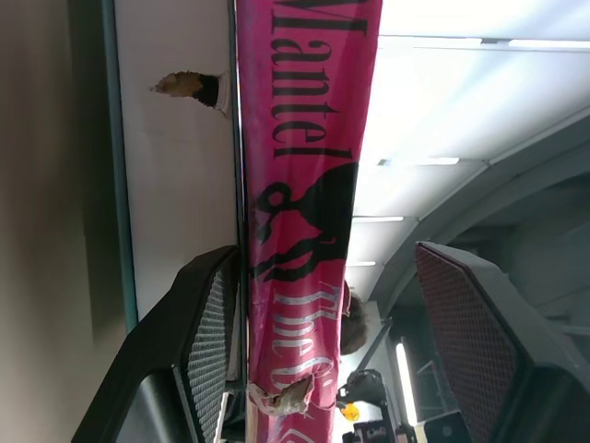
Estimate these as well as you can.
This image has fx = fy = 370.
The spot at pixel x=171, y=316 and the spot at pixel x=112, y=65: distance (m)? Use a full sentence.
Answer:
In the real scene, the spot at pixel x=171, y=316 and the spot at pixel x=112, y=65 are separated by 0.064 m, point to point.
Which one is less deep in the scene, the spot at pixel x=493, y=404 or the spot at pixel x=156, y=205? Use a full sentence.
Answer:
Out of the spot at pixel x=493, y=404 and the spot at pixel x=156, y=205, closest to the camera is the spot at pixel x=493, y=404.
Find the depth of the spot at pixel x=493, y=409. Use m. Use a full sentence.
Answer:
From where the picture was taken, the spot at pixel x=493, y=409 is about 0.065 m away.
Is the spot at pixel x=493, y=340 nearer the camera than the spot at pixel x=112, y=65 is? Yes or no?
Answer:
Yes
